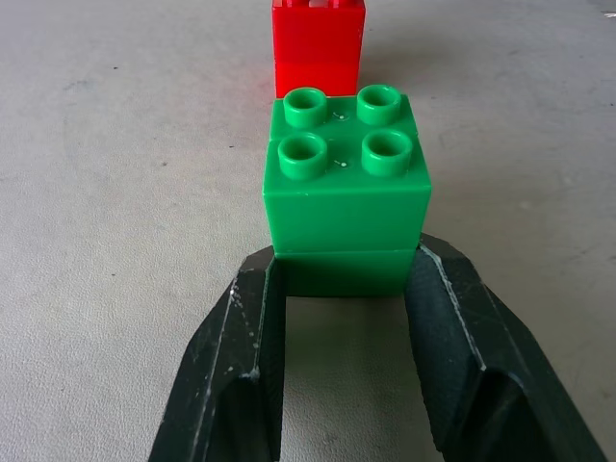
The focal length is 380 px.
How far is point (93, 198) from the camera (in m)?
0.124
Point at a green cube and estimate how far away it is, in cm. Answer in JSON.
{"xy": [346, 197], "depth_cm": 7.6}
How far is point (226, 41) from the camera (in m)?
0.189
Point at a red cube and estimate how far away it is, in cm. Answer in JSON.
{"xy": [318, 49], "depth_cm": 13.6}
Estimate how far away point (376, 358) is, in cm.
8.9
